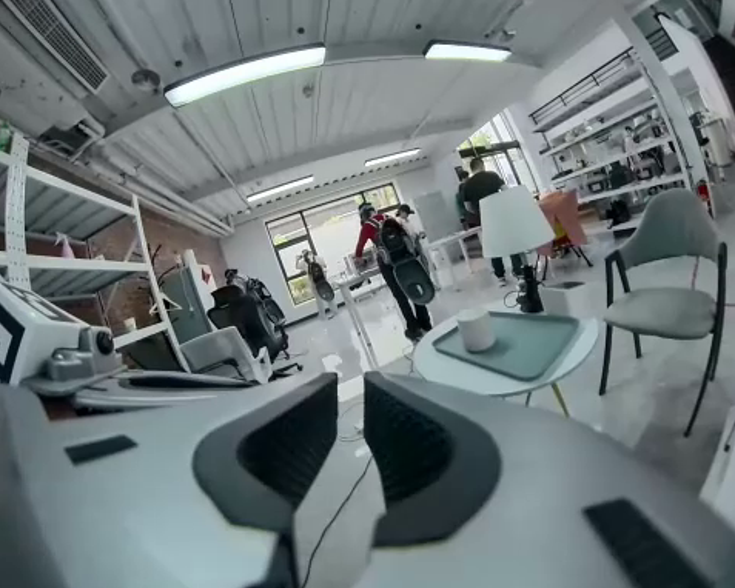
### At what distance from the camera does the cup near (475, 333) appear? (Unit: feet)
1.8ft

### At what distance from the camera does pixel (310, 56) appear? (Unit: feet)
3.7ft

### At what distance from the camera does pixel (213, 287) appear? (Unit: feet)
7.7ft

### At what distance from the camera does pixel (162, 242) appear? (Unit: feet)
7.7ft

